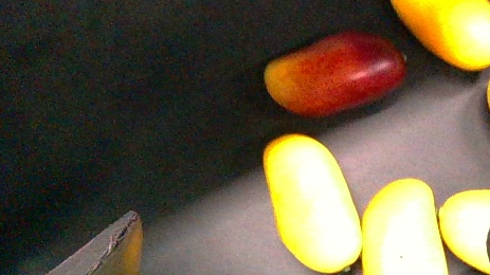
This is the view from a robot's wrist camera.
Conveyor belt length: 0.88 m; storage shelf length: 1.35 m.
**Is the red mango located at (334, 72) right of the gripper or left of it?**
right

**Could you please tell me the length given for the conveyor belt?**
The conveyor belt's length is given as 0.88 m.

**How far does the hand need to go straight ahead to be even with the point located at (132, 36), in mm? No need to be exact. Write numbers in words.**
three hundred sixty-four millimetres

**The point located at (132, 36), relative to the gripper: left side or right side?**
left

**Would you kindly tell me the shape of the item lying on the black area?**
It is a rounded, elongated oval.

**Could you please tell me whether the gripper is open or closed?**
I'm afraid that can't be told from this photo, as the gripper's jaws aren't clearly in view.

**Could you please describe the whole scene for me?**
Several smooth, fruit-like objects lie on a surface that is dark on one side and grey on the other. Most of them are bright yellow, and one is deep red with a yellowish end. A greyish, angular object pokes in at the lower left.

